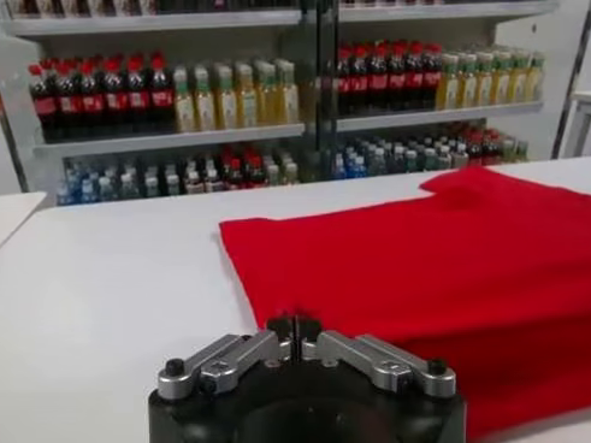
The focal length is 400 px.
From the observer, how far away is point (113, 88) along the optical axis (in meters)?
1.216

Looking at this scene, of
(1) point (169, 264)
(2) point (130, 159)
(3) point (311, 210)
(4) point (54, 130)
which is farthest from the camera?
(2) point (130, 159)

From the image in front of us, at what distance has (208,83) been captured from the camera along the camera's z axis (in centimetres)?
134.2

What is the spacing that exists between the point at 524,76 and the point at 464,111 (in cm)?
28.8

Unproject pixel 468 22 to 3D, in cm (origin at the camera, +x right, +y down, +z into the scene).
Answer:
(74.8, -86.3, 177.9)

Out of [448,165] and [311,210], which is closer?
[311,210]

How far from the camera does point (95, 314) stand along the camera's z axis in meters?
0.342

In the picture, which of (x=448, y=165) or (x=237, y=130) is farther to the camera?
(x=448, y=165)

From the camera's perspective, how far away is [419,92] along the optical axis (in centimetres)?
151.2

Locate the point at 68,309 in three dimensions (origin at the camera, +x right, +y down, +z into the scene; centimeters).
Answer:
(-20.8, 8.1, 34.7)

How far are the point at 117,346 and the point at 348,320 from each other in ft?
0.615

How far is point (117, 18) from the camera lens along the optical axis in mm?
1131

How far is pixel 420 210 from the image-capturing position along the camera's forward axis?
52.9 centimetres

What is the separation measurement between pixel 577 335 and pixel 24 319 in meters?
0.455

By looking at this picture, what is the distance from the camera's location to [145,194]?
1.405 m

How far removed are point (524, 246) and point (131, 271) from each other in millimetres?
418

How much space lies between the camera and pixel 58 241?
46.8 centimetres

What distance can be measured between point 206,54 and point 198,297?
54.37 inches

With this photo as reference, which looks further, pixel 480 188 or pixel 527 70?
pixel 527 70

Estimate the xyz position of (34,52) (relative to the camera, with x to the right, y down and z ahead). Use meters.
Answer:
(-0.934, -0.604, 1.355)

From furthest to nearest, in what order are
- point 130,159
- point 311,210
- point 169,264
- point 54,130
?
point 130,159 → point 54,130 → point 311,210 → point 169,264

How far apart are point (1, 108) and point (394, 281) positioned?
1.213 metres

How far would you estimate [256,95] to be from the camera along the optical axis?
1.357 meters
